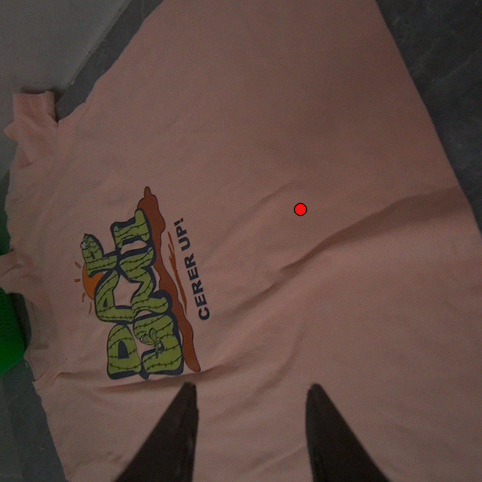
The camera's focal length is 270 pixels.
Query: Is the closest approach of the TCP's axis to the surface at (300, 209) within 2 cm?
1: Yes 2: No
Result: 2
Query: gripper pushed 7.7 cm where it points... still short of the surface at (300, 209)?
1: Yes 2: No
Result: 1
